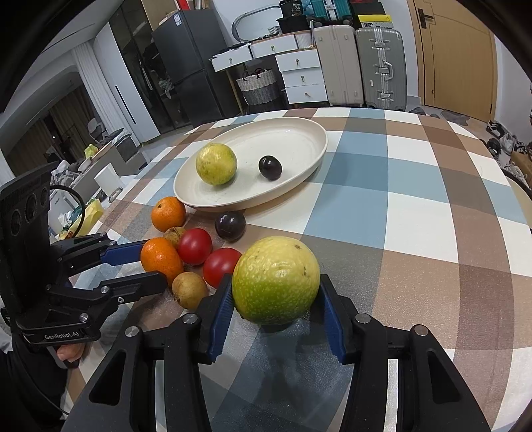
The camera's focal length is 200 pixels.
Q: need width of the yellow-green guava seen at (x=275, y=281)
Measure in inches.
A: I'd say 1.8 inches.
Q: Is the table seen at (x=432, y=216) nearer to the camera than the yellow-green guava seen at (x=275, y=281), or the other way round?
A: That would be the yellow-green guava.
